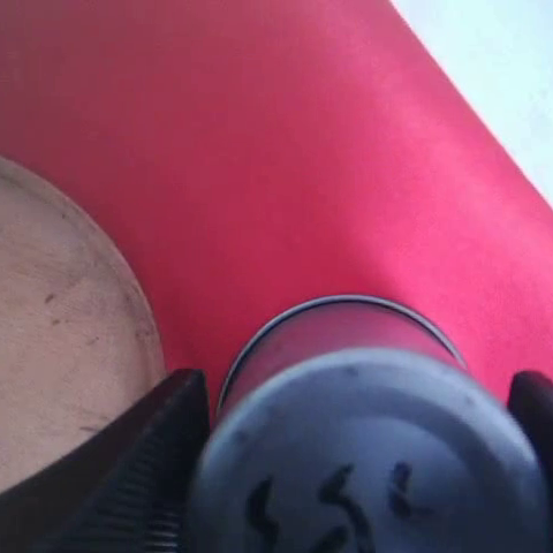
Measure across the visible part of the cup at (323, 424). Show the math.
Actual size ≈ 4.9 cm
Edges: (216, 424), (517, 424)
Size in pixels = 517 - 216 = 301 px
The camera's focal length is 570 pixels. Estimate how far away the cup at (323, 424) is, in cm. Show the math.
Distance = focal length * actual size / size in pixels = 570 * 4.9 / 301 = 9.3 cm
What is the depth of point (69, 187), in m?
0.164
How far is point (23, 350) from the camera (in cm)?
15.9
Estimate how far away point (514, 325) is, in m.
0.166
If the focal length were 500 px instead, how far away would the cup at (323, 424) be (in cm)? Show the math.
Distance = focal length * actual size / size in pixels = 500 * 4.9 / 301 = 8.1 cm
